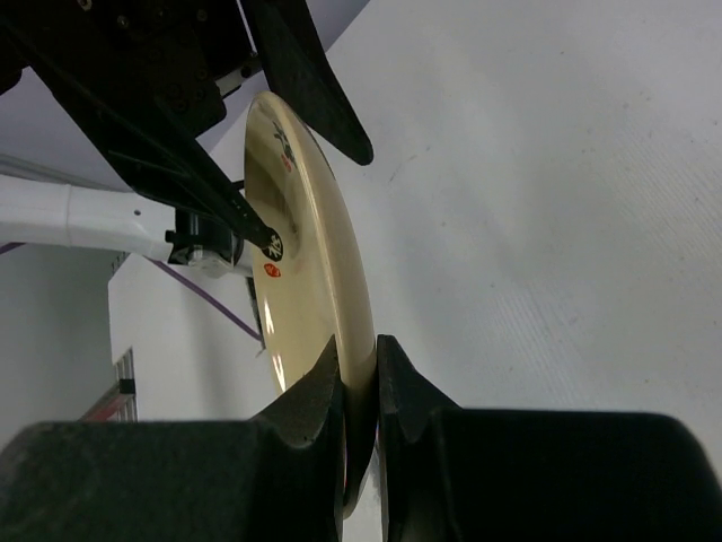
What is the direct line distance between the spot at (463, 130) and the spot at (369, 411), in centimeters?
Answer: About 40.6 centimeters.
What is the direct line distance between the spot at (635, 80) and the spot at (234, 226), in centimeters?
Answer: About 35.5 centimeters.
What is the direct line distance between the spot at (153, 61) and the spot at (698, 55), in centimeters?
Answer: About 37.6 centimeters.
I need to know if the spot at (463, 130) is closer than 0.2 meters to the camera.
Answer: no
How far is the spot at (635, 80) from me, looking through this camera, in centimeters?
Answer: Looks like 35.5 centimeters.
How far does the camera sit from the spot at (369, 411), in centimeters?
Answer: About 10.8 centimeters.
